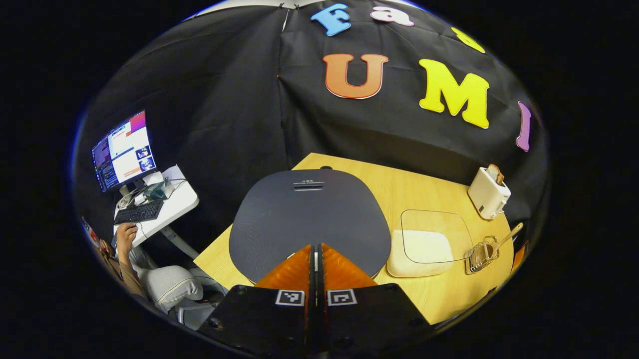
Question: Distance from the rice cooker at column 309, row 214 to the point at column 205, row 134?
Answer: 79.4 cm

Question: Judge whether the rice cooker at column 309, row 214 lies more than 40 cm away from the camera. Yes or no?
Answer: No

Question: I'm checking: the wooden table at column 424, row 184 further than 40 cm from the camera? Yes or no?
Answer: Yes

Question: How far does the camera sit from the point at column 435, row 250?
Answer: 27.9 cm

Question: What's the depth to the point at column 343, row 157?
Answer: 79.5 cm

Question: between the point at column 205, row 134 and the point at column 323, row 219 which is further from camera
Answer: The point at column 205, row 134

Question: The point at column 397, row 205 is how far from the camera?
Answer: 46.1 cm

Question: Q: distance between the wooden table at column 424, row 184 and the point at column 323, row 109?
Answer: 59.6 cm

